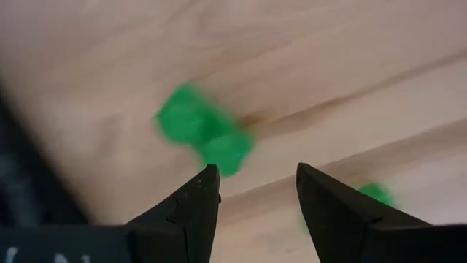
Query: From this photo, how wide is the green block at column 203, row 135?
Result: 4 cm.
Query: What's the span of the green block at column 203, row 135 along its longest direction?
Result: 7 cm.
